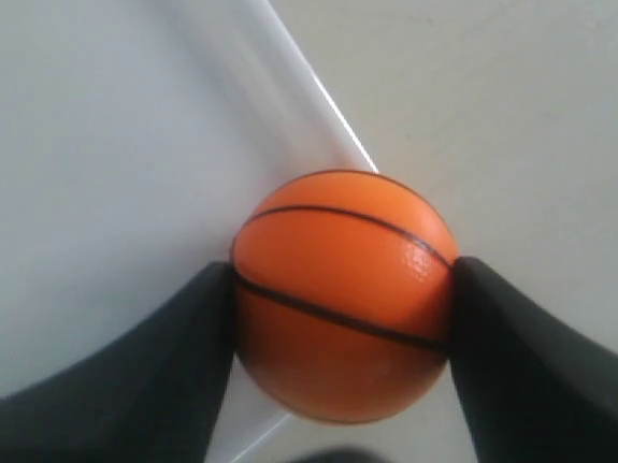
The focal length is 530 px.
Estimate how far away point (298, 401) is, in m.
0.11
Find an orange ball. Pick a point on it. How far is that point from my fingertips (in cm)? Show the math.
Where the fingertips would meet: pixel (349, 322), depth ~ 12.0 cm
Orange ball: pixel (341, 297), depth ~ 10.3 cm
Ahead = object depth - fingertip depth = 10.3 - 12.0 = -1.7 cm
Right of the fingertips ~ -0.2 cm
Down from the fingertips ~ -0.9 cm
Straight-line distance = sqrt(ahead**2 + right**2 + down**2) = sqrt((-1.7)**2 + (-0.2)**2 + (-0.9)**2) = 1.9 cm
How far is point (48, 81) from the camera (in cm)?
14.0
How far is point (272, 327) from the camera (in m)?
0.11
